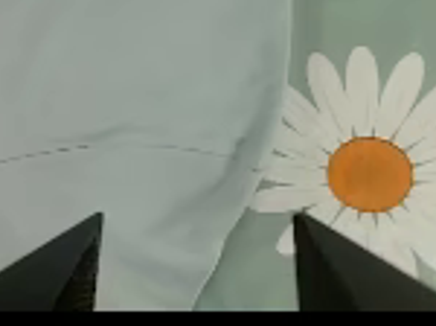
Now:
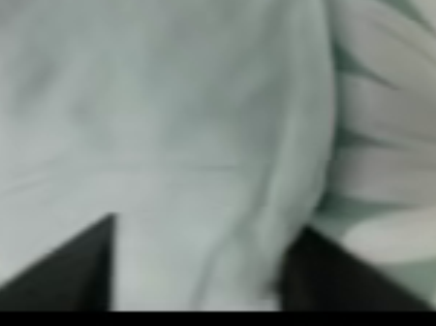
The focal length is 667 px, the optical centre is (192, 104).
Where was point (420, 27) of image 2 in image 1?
[314, 107]
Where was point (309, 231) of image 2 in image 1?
on the gripper
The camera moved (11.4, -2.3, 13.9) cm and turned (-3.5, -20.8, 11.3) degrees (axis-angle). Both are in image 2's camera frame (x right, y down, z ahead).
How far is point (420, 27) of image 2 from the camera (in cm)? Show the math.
Match in image 1: (314, 107)
Lens distortion: small
With the camera's turn undone = (314, 107) rotated by (3.5, 20.8, -11.3) degrees = (588, 9)
Shift in x = 588 - 420 = 168 px
Pixels from centre = 588 - 192 = 396 px
Depth = (focal length * move right - pixels from centre * move ahead) / shift = (667 * 11.4 - 396 * 13.9) / 168 = (7603.8 - 5504.4) / 168 = 2099.4 / 168 = 12.5 cm
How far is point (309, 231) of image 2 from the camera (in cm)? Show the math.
Match in image 1: it moves with the camera, so can't triangulate
Estimated depth ~ 17.3 cm
